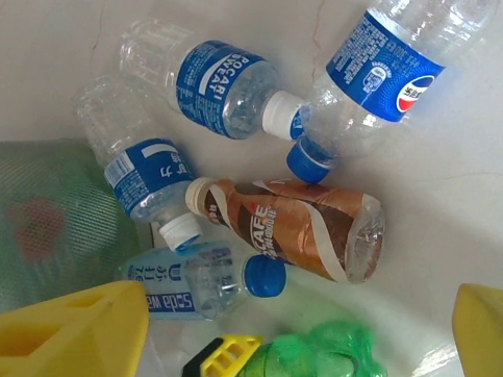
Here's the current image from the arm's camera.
Vertical direction in the photo, the brown bottle at pixel (325,229) to the green bottle at pixel (325,367): down.
The gripper is, relative to the green bottle at pixel (325,367) in this image, on the left.
Relative to the brown bottle at pixel (325,229), the gripper is on the left.
